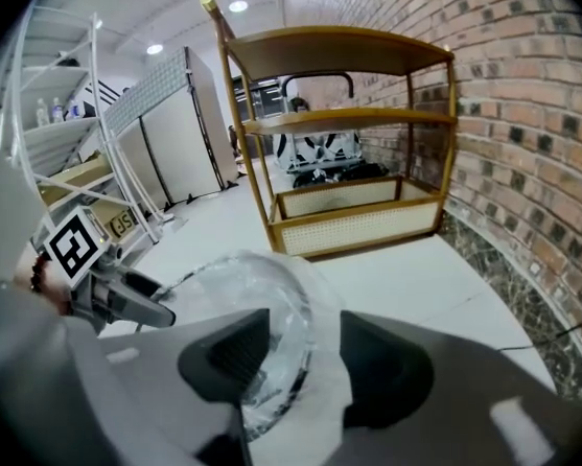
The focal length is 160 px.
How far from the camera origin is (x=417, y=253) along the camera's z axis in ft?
1.55

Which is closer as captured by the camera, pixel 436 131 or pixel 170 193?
pixel 436 131

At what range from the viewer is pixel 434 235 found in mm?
517

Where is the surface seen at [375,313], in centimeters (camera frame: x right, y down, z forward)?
(21.7, 21.1, 35.0)

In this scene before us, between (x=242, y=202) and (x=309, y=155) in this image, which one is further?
(x=242, y=202)

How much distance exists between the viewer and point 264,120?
1.029 ft

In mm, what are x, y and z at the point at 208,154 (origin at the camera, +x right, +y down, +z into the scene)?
(-939, -889, 1599)

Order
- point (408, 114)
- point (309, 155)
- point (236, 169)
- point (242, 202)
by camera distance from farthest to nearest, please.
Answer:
point (236, 169) → point (242, 202) → point (309, 155) → point (408, 114)

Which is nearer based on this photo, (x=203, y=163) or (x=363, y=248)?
(x=363, y=248)

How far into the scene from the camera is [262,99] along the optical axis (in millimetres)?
4020

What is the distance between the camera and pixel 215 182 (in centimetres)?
177.6

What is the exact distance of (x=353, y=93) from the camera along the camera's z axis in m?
0.86

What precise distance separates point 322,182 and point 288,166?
1.168 ft

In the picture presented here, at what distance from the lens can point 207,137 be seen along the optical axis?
1.52 m

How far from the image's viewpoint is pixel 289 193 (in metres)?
0.70

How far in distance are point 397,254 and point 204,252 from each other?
888 millimetres

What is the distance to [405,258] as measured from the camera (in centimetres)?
46.9

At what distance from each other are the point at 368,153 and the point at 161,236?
174.3cm

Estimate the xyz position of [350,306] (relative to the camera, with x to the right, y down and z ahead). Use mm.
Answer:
(161, 202, 389)

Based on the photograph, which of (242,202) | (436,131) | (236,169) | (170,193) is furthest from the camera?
(236,169)

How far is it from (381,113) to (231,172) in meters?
2.21

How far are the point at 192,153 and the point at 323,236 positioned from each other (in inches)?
75.09

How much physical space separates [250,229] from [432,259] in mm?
855
